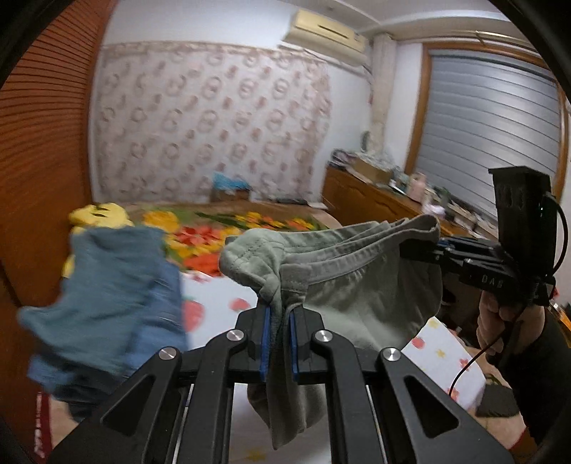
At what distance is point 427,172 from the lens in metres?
1.584

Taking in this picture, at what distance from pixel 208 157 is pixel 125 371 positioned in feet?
6.458

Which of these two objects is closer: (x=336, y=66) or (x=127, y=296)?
(x=127, y=296)

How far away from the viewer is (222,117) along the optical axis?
65.82 inches

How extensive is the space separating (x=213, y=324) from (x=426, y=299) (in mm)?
300

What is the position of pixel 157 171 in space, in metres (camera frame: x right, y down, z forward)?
(-1.087, -0.626, 1.691)

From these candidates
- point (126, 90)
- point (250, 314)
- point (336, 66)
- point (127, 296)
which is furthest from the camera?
point (336, 66)

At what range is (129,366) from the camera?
125 millimetres

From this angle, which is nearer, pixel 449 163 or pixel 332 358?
pixel 332 358

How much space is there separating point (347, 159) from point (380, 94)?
0.820m

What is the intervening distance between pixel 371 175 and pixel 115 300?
1952mm

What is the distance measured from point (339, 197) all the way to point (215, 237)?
1443 millimetres

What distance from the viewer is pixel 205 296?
14.80 inches

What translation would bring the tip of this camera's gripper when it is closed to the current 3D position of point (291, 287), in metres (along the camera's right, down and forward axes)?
(0.006, -0.011, -0.017)

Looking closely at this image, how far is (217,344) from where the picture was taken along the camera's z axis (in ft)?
0.232

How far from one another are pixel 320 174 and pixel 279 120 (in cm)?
73.7

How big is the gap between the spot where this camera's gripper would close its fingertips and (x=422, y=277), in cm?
13.5

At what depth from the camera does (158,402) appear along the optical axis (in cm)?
4.2

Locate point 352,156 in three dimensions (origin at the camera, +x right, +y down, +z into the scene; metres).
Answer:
(0.704, -0.821, 1.944)

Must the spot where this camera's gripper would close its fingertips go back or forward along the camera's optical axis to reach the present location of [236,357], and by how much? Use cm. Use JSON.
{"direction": "back", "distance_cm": 6.1}

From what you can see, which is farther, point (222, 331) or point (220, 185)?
point (220, 185)

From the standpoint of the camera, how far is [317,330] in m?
0.081

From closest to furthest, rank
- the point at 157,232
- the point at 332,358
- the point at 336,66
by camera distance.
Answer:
the point at 332,358 < the point at 157,232 < the point at 336,66

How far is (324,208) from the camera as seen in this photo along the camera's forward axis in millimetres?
2296

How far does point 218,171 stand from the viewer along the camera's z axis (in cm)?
191.0

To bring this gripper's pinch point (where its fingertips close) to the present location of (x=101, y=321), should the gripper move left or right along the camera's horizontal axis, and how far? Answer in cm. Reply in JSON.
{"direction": "left", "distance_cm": 15.9}

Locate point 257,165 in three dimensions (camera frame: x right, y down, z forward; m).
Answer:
(-0.208, -0.728, 2.013)
